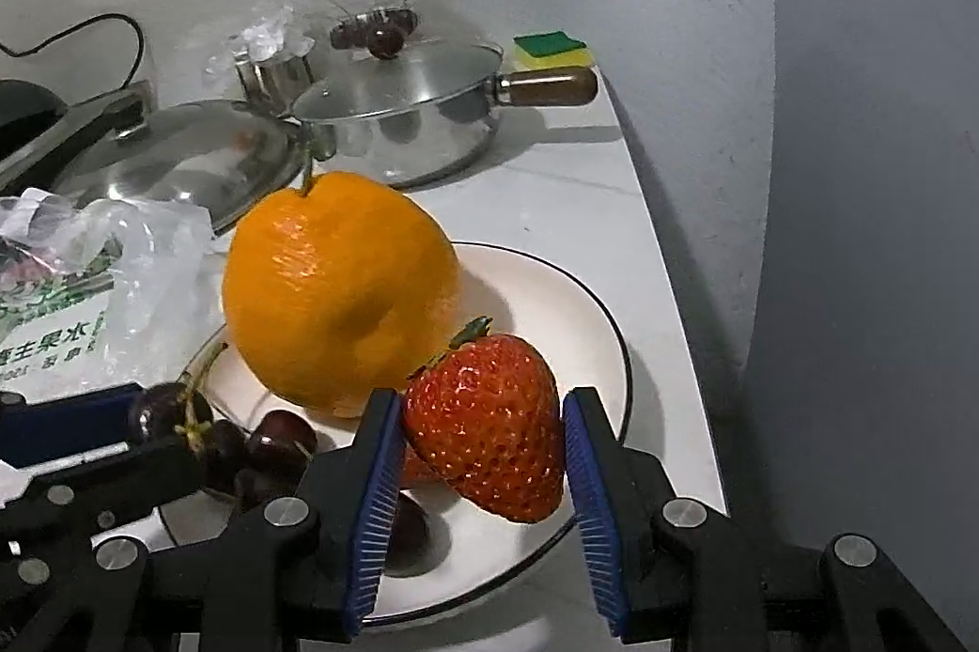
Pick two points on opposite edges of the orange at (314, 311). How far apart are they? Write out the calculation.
Actual size ~ 8.5 cm
Edges: (255, 374), (416, 204)
Size in the image = sqrt((416 - 255)**2 + (374 - 204)**2) = 234 px
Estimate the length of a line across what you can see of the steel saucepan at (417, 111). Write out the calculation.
Actual size ~ 17.8 cm
Edges: (312, 147), (548, 68)
Size in the image = sqrt((548 - 312)**2 + (147 - 68)**2) = 249 px
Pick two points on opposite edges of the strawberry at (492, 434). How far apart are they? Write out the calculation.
Actual size ~ 3.1 cm
Edges: (446, 481), (552, 375)
Size in the image = sqrt((552 - 446)**2 + (481 - 375)**2) = 150 px
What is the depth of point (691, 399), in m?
0.212
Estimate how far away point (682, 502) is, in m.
0.079
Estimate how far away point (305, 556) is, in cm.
7.1
